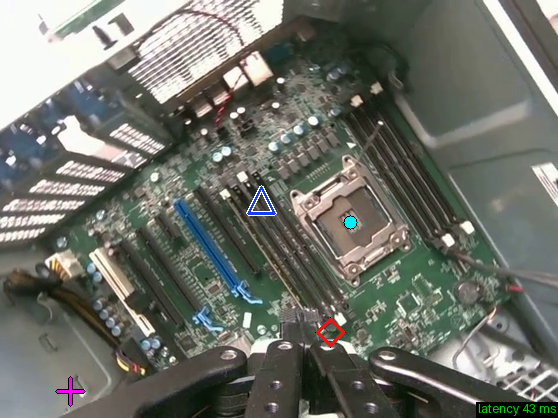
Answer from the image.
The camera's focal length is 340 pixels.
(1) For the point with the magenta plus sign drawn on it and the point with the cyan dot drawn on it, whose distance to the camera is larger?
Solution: Probably the point with the cyan dot drawn on it.
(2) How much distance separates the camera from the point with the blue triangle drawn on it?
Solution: The camera is 12.0 inches from the point with the blue triangle drawn on it.
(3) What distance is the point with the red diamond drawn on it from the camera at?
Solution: The camera is 12.2 inches from the point with the red diamond drawn on it.
